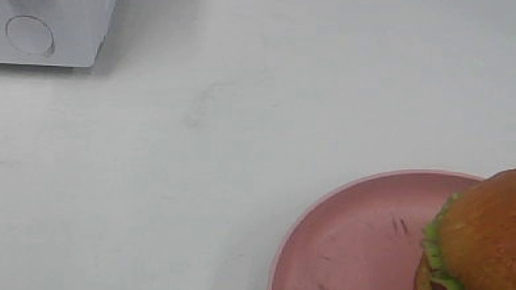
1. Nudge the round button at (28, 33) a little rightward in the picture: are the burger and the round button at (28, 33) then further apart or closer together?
closer together
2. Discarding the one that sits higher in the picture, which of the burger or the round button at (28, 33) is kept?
the burger
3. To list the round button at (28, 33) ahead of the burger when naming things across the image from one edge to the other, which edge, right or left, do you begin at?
left
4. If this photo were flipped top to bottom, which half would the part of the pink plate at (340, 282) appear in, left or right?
right
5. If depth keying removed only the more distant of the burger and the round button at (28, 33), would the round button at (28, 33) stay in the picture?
no
